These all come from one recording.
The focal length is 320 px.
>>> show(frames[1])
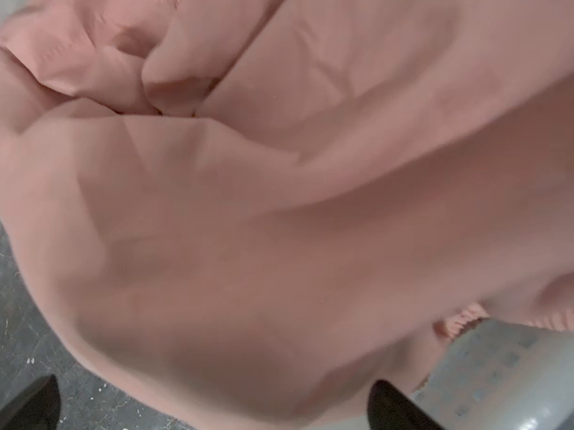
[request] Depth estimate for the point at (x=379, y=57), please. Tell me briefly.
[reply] The depth of the point at (x=379, y=57) is 0.147 m.
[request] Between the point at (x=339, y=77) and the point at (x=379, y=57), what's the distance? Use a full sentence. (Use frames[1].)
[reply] The actual distance between the point at (x=339, y=77) and the point at (x=379, y=57) is close to 0.017 m.
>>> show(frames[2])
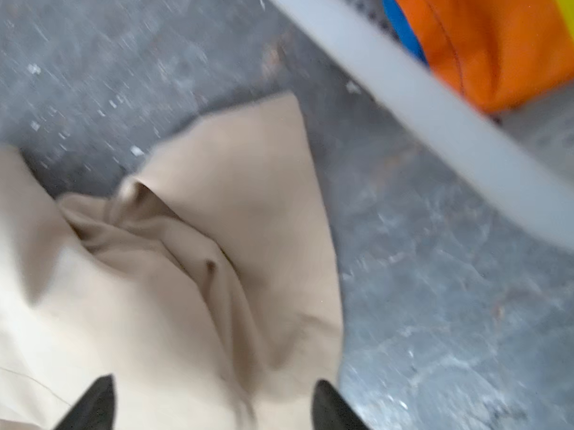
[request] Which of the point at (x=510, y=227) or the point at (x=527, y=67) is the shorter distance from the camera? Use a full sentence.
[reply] Comparing the point at (x=510, y=227) and the point at (x=527, y=67), the smaller distance from the camera belongs to the point at (x=527, y=67).
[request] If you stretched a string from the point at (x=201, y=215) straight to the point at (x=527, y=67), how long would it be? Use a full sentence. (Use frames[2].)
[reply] The Euclidean distance from the point at (x=201, y=215) to the point at (x=527, y=67) measures 0.176 m.
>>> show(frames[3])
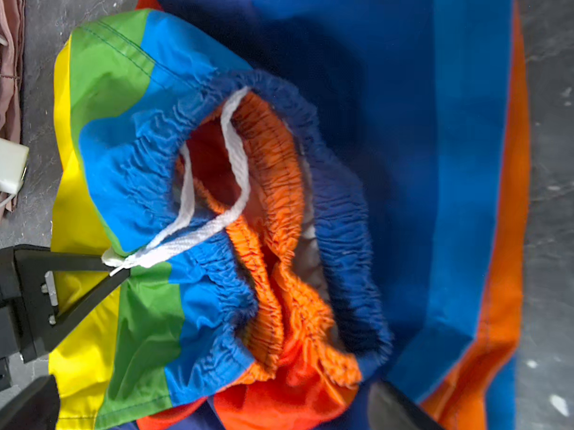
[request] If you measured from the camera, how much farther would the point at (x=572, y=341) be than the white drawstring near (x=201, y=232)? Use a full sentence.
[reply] From the camera, the point at (x=572, y=341) is more distant than the white drawstring near (x=201, y=232) by 0.022 m.
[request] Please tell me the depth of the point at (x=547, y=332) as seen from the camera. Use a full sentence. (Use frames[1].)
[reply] The estimated depth of the point at (x=547, y=332) from the camera is 0.172 m.
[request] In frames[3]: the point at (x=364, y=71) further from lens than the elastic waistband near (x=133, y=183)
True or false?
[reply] True
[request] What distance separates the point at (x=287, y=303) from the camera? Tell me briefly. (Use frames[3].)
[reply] The point at (x=287, y=303) sits 0.133 m from the camera.
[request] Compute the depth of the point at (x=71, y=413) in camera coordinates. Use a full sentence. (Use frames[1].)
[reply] The point at (x=71, y=413) appears at a camera distance of 0.294 m.
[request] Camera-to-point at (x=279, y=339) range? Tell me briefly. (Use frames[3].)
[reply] The scene depth at the point at (x=279, y=339) is 0.134 m.
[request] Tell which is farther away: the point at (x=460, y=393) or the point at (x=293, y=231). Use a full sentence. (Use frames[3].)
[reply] Ranking the point at (x=460, y=393) and the point at (x=293, y=231) by depth, the farther comes out as the point at (x=460, y=393).
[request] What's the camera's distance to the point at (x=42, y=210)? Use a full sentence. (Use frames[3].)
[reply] The distance between the camera and the point at (x=42, y=210) comes out to 0.309 m.
